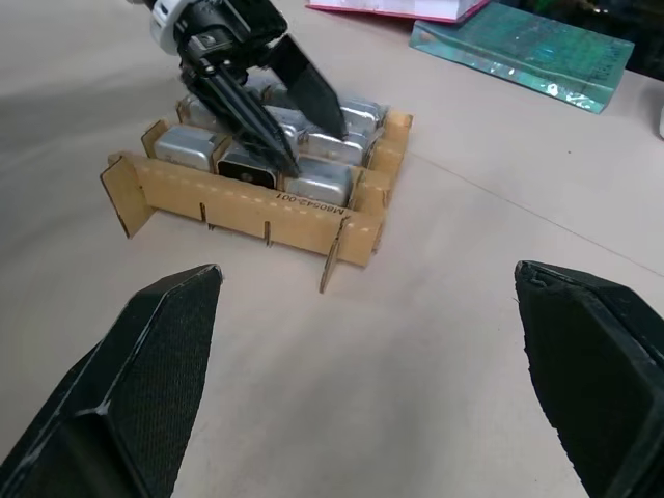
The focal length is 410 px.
Compared with pixel (x=172, y=389), is pixel (x=128, y=205) farther from the camera?
Yep
Looking at this photo, what's the depth of pixel (x=441, y=213)?
31.3 centimeters
Along the viewing direction, how far away is the cardboard divider tray at (x=242, y=205)?
25.4 centimeters
The cameras at (x=316, y=183) is less than 50 centimeters from camera, true?
Yep
Taking depth into account, what's the distance between pixel (x=160, y=406) and the cardboard divider tray at (x=242, y=205)?
19.6 centimeters
Say how far the cameras at (x=316, y=183) is from pixel (x=128, y=205).
11.9 centimeters
What's the distance to pixel (x=328, y=369) from the camera position?
21.7 centimeters
what depth is pixel (x=437, y=180) at
34.0 centimeters
